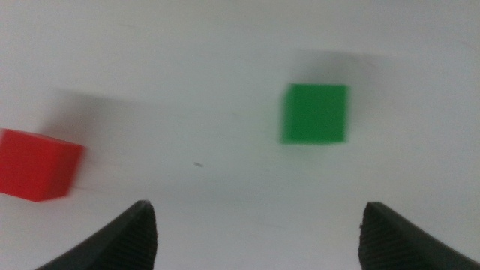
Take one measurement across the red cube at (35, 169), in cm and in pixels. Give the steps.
True size: about 5.2 cm
Endpoints: (28, 200), (44, 136)
Apparent size = sqrt((44 - 28)^2 + (200 - 136)^2) = 66 px
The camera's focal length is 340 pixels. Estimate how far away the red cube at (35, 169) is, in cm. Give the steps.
Depth = focal length * true size / apparent size = 340 * 5.2 / 66 = 26.8 cm
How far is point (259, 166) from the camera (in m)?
0.334
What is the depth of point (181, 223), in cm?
32.8
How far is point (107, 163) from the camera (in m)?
0.329
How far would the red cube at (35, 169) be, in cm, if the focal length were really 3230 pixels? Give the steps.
Depth = focal length * true size / apparent size = 3230 * 5.2 / 66 = 254.5 cm
